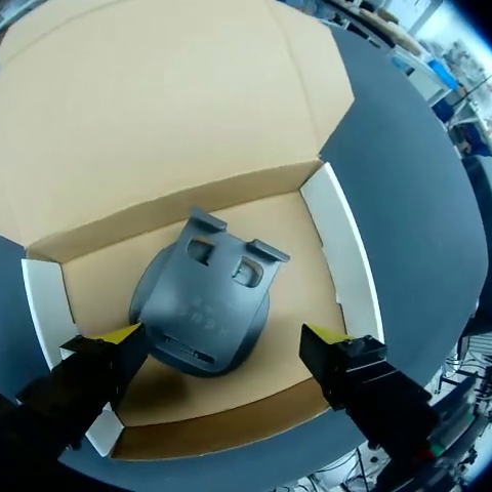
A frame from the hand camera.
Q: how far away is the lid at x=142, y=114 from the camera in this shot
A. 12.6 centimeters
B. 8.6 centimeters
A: B
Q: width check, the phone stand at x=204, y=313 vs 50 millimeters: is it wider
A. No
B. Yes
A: B
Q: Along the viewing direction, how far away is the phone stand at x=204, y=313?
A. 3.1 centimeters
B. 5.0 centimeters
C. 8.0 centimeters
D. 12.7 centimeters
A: D
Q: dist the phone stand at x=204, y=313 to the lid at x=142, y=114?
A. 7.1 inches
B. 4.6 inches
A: B
